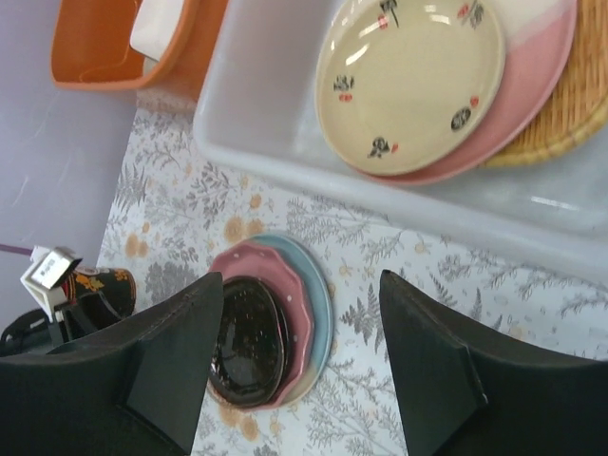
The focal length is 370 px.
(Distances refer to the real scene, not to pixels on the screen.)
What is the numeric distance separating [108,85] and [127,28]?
27.9 centimetres

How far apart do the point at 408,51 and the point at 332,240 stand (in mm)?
203

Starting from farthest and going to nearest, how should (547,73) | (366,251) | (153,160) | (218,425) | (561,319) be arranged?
(153,160) > (218,425) > (366,251) > (561,319) > (547,73)

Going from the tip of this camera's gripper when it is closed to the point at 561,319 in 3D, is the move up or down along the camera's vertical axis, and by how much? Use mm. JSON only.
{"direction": "down", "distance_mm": 48}

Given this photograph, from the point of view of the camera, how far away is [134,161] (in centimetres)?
71.8

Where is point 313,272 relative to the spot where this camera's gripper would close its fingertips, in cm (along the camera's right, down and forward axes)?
(1.1, 2.5, 26.4)

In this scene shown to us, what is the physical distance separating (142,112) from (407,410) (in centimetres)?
75.9

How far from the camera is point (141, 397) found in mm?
75

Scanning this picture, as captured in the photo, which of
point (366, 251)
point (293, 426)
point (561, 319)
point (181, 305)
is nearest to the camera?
point (181, 305)

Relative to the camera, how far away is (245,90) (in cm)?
40.1

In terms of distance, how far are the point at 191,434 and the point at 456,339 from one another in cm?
8.1

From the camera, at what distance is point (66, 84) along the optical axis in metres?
0.52

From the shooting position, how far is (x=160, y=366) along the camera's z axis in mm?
85

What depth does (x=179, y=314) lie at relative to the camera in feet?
0.32

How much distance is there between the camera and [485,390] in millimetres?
61

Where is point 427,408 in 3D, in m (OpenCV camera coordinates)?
(0.030, 0.043, 0.091)

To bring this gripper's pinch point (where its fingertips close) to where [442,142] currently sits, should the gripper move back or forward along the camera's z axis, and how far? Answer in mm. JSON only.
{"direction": "forward", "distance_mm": 124}

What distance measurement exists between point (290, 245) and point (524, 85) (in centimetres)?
27.4

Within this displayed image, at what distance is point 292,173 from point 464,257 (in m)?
0.17

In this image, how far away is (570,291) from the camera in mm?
281

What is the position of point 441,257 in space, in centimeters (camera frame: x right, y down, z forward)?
(12.6, 2.4, 34.4)

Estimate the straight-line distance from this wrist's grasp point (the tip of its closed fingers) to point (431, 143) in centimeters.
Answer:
18.4

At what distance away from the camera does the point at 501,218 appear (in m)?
0.21

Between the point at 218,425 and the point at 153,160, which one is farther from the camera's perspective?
the point at 153,160

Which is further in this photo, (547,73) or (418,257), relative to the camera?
(418,257)

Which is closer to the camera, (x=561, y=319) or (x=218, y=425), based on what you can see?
(x=561, y=319)

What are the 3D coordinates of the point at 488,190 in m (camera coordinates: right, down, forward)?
(0.159, -0.036, 0.319)
